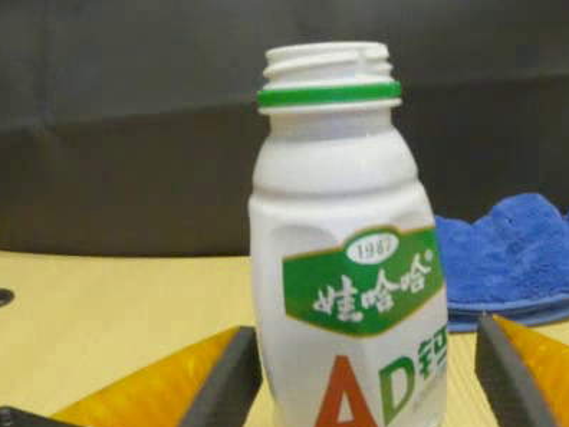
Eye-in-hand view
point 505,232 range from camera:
39.2 cm
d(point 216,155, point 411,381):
39.8 cm
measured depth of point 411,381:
11.5 cm
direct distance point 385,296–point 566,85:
47.6 cm
